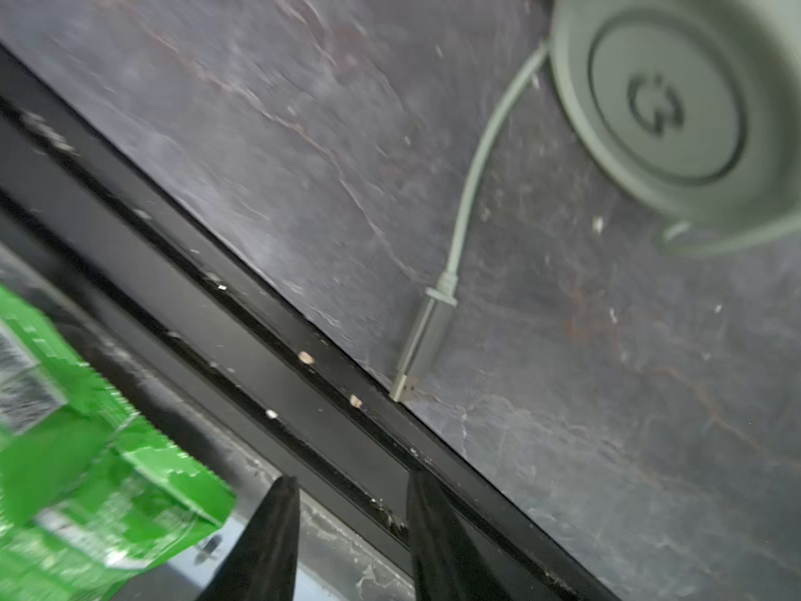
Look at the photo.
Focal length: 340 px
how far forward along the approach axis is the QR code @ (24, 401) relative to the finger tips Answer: 2.9 cm
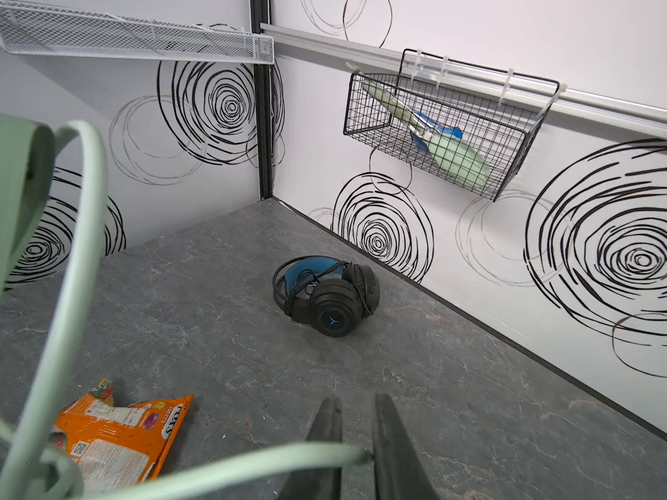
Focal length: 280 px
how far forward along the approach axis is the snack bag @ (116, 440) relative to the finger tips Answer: 13.3 cm
